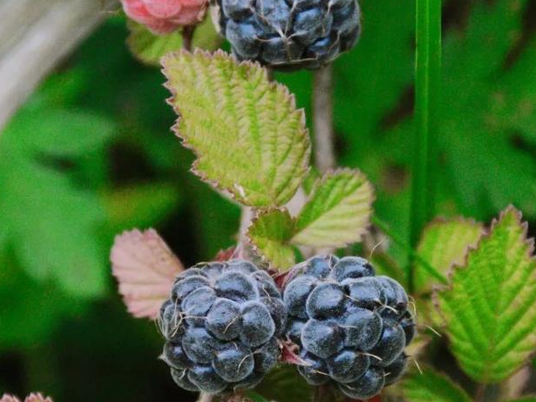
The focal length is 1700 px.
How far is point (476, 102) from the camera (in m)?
0.24
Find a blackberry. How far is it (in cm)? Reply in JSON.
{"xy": [286, 6], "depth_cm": 15.9}
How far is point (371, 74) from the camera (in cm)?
24.6
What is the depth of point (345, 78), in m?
0.25
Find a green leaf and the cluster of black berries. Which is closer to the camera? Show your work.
Green leaf: at (500, 302), depth ≈ 16.9 cm
Cluster of black berries: at (348, 323), depth ≈ 14.9 cm
Compare the depths: 14.9 < 16.9
Closer: cluster of black berries
